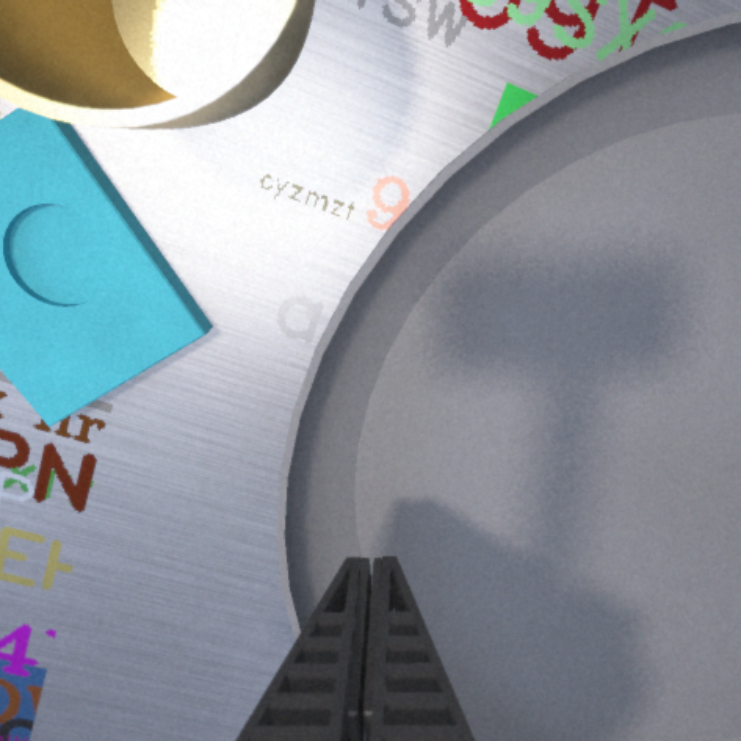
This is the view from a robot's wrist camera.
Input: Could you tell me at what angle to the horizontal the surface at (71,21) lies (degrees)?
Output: 82
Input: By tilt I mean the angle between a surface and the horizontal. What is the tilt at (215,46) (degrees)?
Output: 0
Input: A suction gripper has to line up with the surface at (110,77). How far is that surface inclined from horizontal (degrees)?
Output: 82
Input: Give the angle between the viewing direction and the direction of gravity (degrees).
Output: 18
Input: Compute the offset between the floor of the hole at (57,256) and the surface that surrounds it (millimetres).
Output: 3
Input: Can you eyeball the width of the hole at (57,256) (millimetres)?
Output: 24
